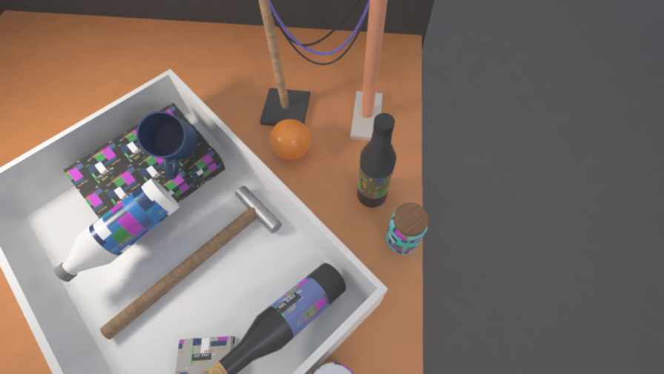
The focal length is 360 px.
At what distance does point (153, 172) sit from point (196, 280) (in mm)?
214

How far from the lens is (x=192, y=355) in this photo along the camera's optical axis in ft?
1.831

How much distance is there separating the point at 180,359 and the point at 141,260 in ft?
0.668

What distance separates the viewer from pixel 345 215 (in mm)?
696

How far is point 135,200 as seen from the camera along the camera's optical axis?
1.887ft

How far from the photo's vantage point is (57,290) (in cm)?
60.8

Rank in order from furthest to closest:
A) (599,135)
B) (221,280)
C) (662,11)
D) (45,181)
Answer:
(662,11), (599,135), (45,181), (221,280)

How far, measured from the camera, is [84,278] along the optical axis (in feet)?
2.117

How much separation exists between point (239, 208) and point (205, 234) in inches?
3.16

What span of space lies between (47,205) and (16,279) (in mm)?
236

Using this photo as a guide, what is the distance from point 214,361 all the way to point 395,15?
2.769ft

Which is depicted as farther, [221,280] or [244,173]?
[244,173]

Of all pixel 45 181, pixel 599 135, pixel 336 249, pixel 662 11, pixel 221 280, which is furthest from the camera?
pixel 662 11

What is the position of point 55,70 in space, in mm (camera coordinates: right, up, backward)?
(-694, 291, -897)

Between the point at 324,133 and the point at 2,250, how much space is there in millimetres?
587

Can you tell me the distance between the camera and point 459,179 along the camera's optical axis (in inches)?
55.79

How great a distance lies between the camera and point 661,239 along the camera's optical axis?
1.286m

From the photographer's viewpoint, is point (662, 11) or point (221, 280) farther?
point (662, 11)

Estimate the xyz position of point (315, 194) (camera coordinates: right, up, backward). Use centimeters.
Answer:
(-3.4, -1.6, -71.8)

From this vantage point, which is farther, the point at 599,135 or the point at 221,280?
the point at 599,135

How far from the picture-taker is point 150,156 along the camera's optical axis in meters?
0.675

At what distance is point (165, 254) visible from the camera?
0.663 m

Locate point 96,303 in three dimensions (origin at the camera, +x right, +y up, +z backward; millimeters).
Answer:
(-411, -203, -624)
